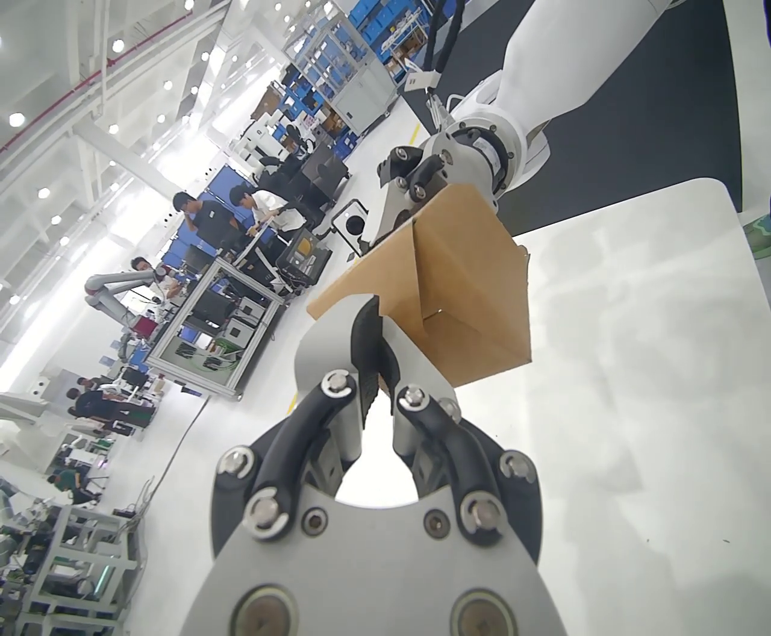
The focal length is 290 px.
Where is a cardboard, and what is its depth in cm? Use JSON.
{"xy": [450, 274], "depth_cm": 11.9}
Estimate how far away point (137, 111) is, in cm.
485.4
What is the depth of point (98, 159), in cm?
467.2
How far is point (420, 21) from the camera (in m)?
4.316
